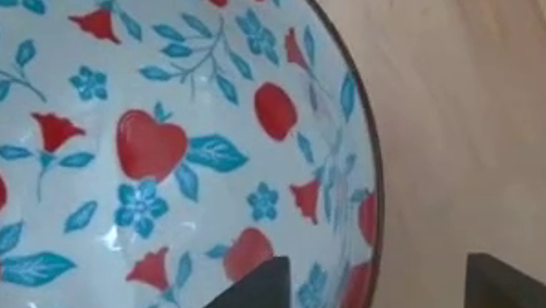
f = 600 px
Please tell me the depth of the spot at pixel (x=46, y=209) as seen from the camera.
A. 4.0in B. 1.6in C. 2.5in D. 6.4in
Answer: D
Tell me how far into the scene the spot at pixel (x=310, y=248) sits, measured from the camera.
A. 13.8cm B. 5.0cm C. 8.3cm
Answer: A
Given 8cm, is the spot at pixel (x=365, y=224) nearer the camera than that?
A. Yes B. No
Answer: B
